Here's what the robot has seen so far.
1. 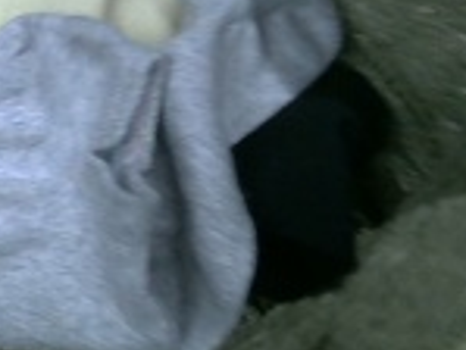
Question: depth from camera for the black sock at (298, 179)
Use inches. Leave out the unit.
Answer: 8.2

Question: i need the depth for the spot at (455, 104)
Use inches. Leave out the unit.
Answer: 9.1

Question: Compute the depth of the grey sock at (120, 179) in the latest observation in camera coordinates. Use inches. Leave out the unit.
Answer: 7.8

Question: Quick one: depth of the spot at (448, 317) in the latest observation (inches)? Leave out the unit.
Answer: 6.1

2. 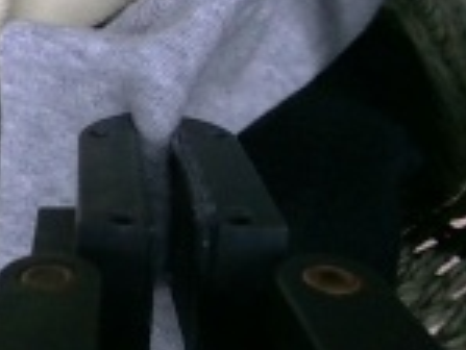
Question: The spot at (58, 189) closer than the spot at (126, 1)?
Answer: yes

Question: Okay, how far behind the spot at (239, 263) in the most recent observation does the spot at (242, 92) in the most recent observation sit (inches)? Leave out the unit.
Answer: 1.8

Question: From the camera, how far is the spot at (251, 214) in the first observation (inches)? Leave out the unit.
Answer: 8.2

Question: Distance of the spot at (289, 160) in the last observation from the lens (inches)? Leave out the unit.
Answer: 4.8

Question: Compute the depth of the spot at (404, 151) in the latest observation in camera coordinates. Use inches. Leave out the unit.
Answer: 4.4

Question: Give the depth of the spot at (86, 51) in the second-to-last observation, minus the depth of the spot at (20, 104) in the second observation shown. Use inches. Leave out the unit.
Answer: 3.8

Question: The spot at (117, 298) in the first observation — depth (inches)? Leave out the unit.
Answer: 7.8

